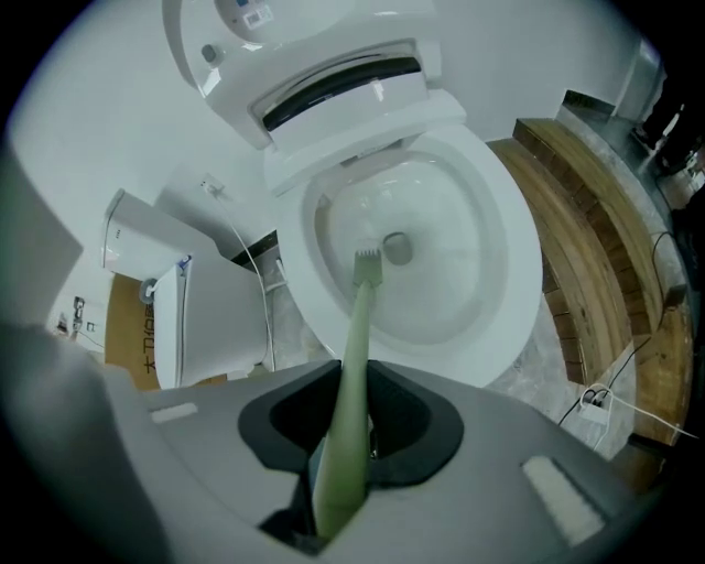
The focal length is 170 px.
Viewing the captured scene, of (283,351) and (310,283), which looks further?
(283,351)

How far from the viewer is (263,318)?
67.7 centimetres

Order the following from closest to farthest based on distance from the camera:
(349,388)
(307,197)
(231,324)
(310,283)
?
1. (349,388)
2. (310,283)
3. (307,197)
4. (231,324)

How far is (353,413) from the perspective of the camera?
8.0cm

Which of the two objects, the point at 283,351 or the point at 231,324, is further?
the point at 283,351

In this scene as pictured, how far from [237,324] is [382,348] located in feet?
2.036

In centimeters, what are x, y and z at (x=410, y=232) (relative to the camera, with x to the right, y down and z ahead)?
(14.0, -11.7, 40.6)

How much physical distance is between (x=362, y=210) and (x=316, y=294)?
27.5 cm

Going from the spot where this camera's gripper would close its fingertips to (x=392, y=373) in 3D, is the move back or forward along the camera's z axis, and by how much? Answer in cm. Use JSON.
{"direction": "back", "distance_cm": 2.5}

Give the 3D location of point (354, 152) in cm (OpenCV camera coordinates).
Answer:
(-0.3, -22.3, 25.1)

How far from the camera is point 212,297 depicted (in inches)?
18.33

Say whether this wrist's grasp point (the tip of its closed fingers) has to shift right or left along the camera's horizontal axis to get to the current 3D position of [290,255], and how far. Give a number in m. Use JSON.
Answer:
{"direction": "left", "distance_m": 0.092}

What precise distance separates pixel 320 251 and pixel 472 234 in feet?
0.860

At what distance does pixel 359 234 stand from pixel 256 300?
563 millimetres

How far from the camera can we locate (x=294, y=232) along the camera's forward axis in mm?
249

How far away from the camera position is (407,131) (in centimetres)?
22.7

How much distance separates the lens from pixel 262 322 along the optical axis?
667mm

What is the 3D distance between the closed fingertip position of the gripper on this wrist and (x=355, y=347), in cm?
1.3

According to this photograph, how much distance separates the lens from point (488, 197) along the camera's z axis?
174 mm

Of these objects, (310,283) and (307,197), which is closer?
(310,283)

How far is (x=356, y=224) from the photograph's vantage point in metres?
0.394

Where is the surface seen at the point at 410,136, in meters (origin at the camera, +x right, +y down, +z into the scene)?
(0.098, -0.257, 0.236)

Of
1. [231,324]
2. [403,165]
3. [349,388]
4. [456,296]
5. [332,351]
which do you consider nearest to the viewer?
[349,388]

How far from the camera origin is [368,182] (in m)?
0.362

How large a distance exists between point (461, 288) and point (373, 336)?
17.2cm

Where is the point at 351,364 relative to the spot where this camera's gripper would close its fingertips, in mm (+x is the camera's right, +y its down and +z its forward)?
(4, 6, 1)

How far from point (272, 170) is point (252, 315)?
1.902ft
